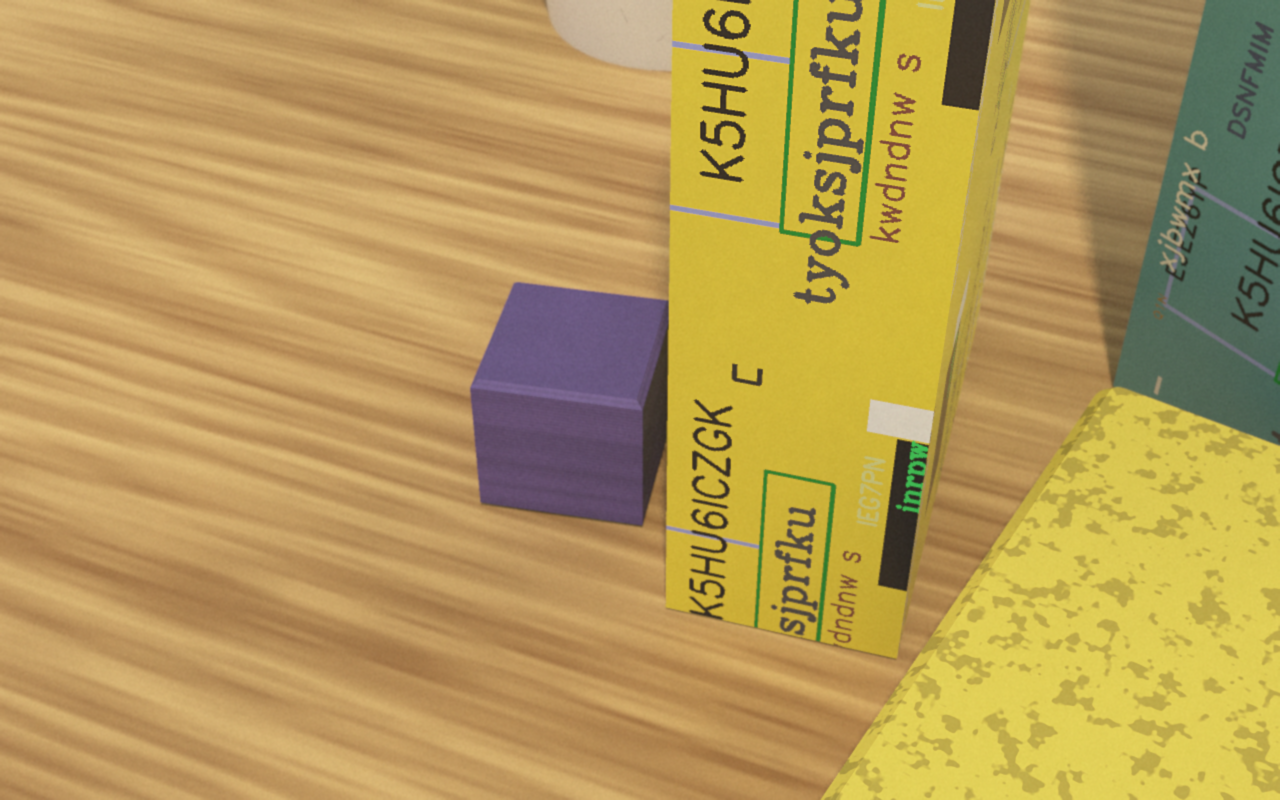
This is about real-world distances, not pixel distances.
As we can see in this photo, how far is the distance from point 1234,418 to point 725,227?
0.114 m

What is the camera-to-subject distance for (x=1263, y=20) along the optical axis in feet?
0.809

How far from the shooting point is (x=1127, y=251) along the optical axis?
335 mm

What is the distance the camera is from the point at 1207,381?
0.285 meters

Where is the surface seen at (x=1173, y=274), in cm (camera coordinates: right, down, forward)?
(8.8, -2.1, 28.1)

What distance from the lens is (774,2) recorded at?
19.2 centimetres

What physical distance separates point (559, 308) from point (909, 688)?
98 millimetres

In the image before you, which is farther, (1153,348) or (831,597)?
(1153,348)

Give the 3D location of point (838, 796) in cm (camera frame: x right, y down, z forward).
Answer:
(2.3, 4.6, 19.6)

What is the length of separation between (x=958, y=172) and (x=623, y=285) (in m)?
0.134

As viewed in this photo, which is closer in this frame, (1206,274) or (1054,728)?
(1054,728)

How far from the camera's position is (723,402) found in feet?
0.767

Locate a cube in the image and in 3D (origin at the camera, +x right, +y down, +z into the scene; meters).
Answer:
(573, 403), at (-0.010, 0.001, 0.263)

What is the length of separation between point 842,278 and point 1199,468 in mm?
62

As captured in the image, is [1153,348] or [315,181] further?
[315,181]

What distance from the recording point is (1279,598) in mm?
219

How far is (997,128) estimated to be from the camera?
247 mm

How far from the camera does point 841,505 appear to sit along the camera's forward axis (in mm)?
240
